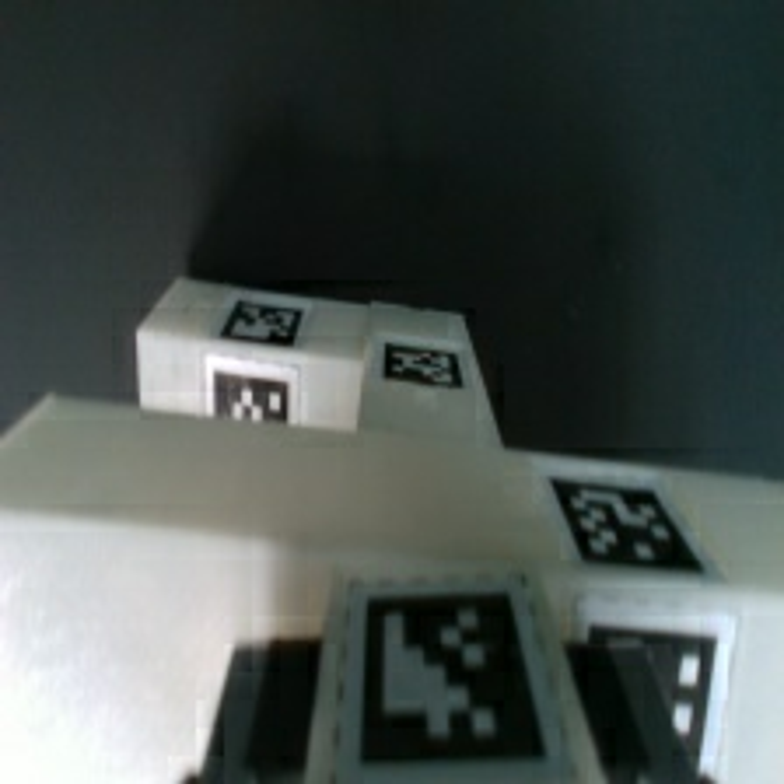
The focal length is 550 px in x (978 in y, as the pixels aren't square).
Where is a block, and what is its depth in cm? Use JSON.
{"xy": [421, 376], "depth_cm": 13.0}
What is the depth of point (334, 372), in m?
0.135
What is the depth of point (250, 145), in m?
0.171
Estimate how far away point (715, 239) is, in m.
0.175
